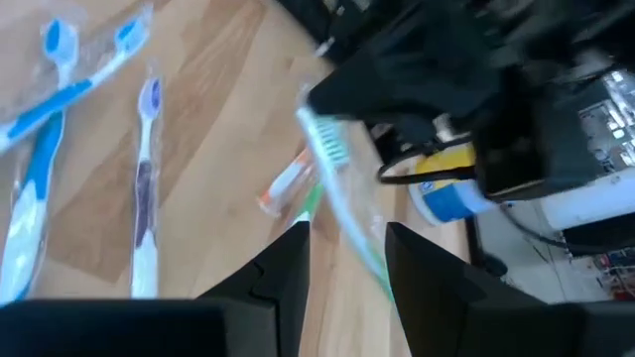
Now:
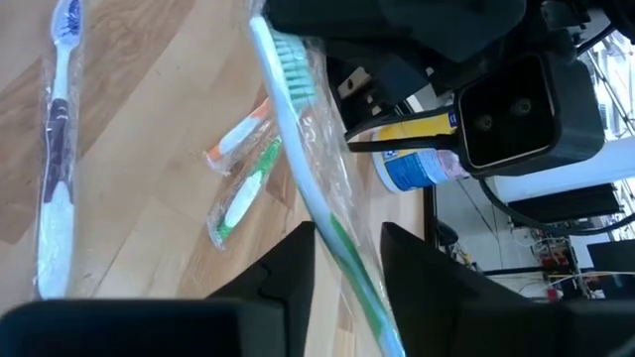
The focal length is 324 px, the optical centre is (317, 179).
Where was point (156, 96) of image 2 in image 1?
[216, 151]
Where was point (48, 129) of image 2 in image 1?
[137, 186]
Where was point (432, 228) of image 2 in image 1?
[478, 260]
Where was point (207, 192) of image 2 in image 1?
[262, 233]
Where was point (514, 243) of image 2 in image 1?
[576, 274]
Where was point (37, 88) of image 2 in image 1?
[128, 153]
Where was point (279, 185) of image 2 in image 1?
[324, 224]
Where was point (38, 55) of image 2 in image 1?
[129, 127]
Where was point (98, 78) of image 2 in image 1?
[171, 141]
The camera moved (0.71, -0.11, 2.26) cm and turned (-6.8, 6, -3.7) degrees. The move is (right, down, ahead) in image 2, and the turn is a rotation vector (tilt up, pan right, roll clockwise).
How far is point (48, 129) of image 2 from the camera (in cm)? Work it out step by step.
Same point in image 1: (137, 186)
Lens distortion: small
Without the rotation = (137, 186) rotated by (6.8, -6, 3.7) degrees = (89, 133)
Disparity in x = 89 - 48 = 41 px
Pixels from centre = 89 - 317 = -228 px
Depth = (focal length * move right - pixels from centre * move ahead) / disparity = (324 * 0.71 - (-228) * 2.26) / 41 = (230.04 - (-515.28)) / 41 = 745.32 / 41 = 18.2 cm
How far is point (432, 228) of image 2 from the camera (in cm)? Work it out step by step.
Same point in image 1: (478, 260)
Lens distortion: small
Without the rotation = (478, 260) rotated by (6.8, -6, 3.7) degrees = (431, 226)
Disparity in y = 226 - 228 = -2 px, too small to triangulate
Depth by eye: about 58.1 cm
